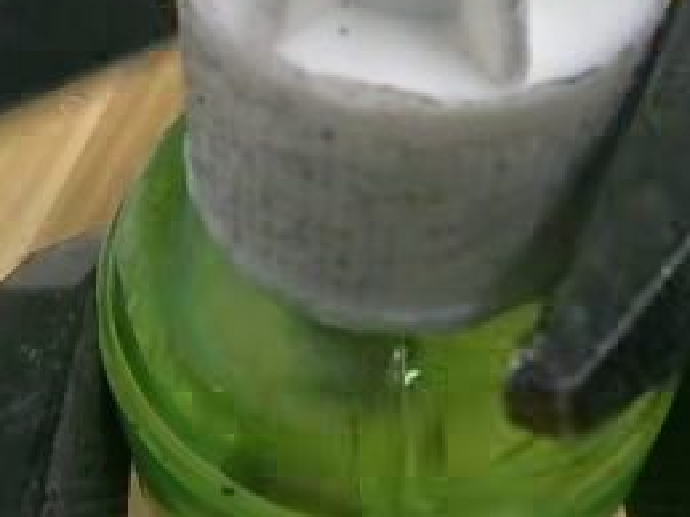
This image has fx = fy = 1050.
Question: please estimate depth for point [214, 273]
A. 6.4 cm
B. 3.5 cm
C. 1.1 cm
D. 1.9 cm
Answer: A

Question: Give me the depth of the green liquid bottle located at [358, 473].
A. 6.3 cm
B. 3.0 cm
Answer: A

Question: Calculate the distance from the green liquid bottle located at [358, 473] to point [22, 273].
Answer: 2.9 cm

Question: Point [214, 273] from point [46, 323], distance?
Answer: 1.4 cm

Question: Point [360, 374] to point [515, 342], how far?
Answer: 0.9 cm

